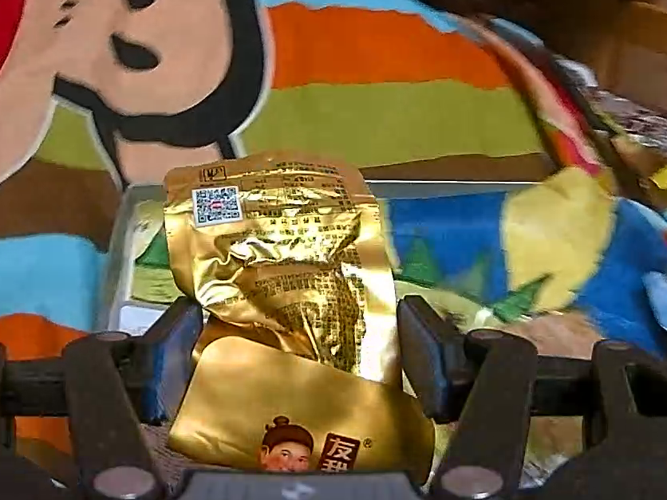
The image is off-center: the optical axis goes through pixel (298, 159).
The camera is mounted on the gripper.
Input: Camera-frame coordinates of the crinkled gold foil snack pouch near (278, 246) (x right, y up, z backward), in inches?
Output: (-0.2, -0.8, -5.9)
